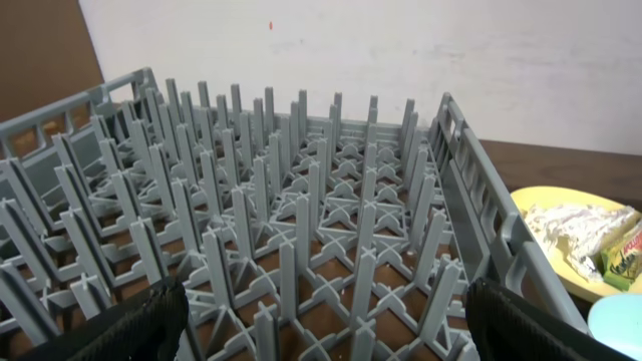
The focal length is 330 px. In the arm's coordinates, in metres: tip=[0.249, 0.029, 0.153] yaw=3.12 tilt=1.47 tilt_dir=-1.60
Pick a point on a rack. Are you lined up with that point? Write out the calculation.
Rack: at (300, 201)
Going straight down, the gripper lands: below the picture
Error right in the picture ≈ -0.013 m
Error up in the picture ≈ 0.146 m
Picture right, in the arm's axes = (cos(yaw), sin(yaw)) = (cos(3.12), sin(3.12)) = (-1.000, 0.022)
Picture up, in the arm's axes = (-sin(yaw), cos(yaw)) = (-0.022, -1.000)
Move = error right * picture right + error up * picture up = -0.013 * (-1.000, 0.022) + 0.146 * (-0.022, -1.000) = (0.010, -0.146) m
New position = tip + move = (0.249, 0.029) + (0.010, -0.146) = (0.259, -0.117) m
Distance to move = sqrt(0.010^2 + (-0.146)^2) = 0.146 m
Lined up (within 0.02 m)? 0.146 >= 0.02, so no
